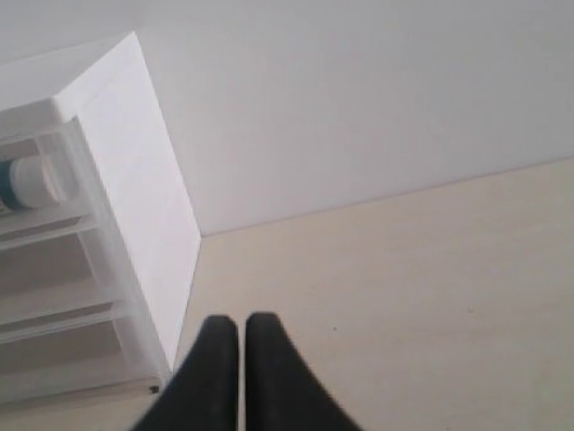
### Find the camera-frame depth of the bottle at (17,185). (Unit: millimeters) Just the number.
414

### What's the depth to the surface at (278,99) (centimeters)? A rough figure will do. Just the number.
63

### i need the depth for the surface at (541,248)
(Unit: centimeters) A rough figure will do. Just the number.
55

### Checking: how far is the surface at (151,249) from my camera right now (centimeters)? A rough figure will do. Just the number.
51

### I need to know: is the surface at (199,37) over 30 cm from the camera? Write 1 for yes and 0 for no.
1

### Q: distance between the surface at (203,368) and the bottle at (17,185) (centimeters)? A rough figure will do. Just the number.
36

